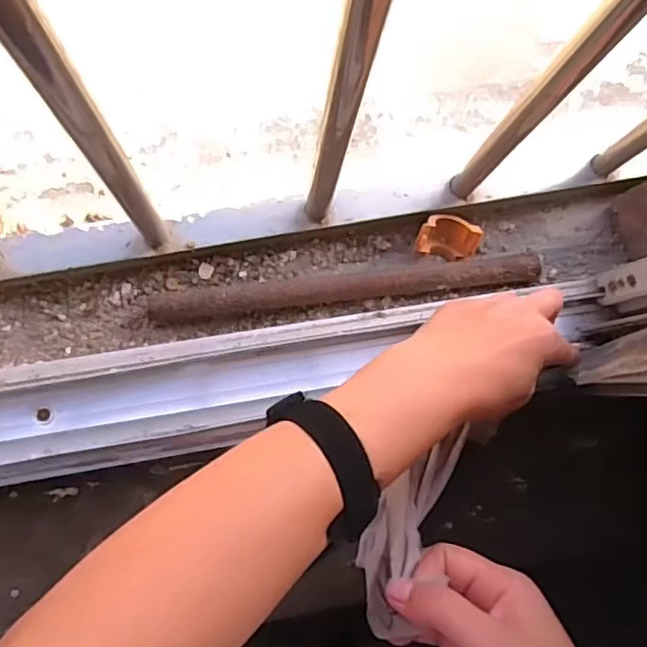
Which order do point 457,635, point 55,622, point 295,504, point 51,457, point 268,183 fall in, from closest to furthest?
point 55,622 < point 295,504 < point 457,635 < point 51,457 < point 268,183

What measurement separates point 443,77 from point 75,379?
38.5cm

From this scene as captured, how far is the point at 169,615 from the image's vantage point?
23.1cm

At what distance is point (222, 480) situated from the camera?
0.272 metres

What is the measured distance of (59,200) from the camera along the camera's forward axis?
47.7cm

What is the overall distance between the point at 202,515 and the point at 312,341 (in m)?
0.211

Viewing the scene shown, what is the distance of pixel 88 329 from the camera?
0.458 metres

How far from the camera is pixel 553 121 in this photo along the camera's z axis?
0.518 meters

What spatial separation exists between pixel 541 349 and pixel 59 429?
0.333m

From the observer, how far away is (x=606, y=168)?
47.4cm

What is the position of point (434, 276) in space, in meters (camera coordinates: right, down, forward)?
(0.086, -0.036, 0.471)

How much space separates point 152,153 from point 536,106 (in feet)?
0.967

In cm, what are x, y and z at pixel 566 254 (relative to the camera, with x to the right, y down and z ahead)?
(20.2, -5.7, 50.2)

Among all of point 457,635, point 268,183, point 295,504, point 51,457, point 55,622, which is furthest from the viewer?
point 268,183

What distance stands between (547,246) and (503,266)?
0.190 feet

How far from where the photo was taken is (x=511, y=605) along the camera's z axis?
323 mm

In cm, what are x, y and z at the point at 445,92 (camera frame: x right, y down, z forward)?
(10.5, -19.7, 51.9)

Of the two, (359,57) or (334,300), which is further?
(359,57)

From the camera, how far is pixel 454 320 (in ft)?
1.280

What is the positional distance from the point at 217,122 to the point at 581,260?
31.9 cm

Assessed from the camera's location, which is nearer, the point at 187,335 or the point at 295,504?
the point at 295,504

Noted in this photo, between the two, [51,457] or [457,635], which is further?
[51,457]

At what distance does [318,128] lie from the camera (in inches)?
19.69
